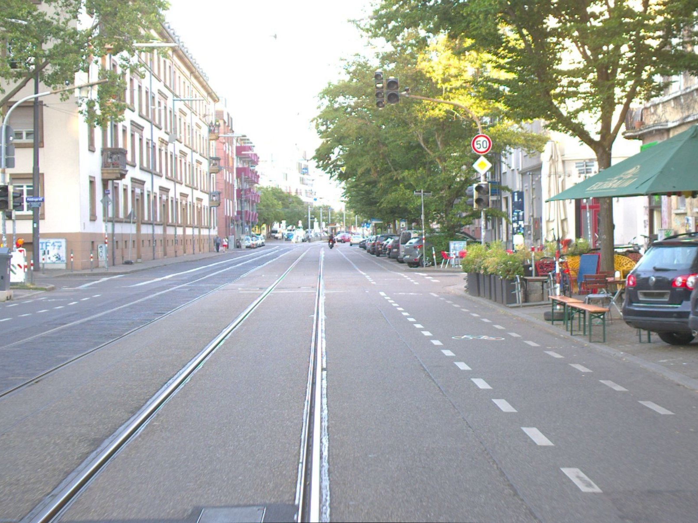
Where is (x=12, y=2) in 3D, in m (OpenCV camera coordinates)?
(-12.77, -9.77, 56.74)

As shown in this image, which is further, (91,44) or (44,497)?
(91,44)

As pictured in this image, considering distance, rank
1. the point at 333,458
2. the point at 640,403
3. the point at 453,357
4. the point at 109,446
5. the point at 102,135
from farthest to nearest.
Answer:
the point at 102,135 > the point at 453,357 > the point at 640,403 > the point at 109,446 > the point at 333,458

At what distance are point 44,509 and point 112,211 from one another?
63.9 m

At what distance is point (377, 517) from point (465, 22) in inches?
976

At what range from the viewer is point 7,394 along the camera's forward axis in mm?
14883

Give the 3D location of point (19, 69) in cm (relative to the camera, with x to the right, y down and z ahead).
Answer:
(-1214, -704, 5502)

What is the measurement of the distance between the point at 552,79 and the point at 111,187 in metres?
42.7

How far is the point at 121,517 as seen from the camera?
8.28 m

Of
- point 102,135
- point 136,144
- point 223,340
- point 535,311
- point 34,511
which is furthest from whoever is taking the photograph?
point 136,144

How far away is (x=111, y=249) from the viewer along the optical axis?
2800 inches

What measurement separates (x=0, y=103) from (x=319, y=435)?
57.2m

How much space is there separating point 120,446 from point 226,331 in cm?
1313

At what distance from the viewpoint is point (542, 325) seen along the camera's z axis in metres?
26.0

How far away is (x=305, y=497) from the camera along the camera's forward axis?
8.81 metres

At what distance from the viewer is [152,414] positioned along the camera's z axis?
13056 millimetres

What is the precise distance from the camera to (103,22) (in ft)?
229

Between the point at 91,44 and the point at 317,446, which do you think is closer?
the point at 317,446

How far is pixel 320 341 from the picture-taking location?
21.6 metres

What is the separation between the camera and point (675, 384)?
15.8 meters

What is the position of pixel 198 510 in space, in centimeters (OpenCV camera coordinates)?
(-85, 139, 841)

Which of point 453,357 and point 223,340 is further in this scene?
point 223,340

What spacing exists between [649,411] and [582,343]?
817cm
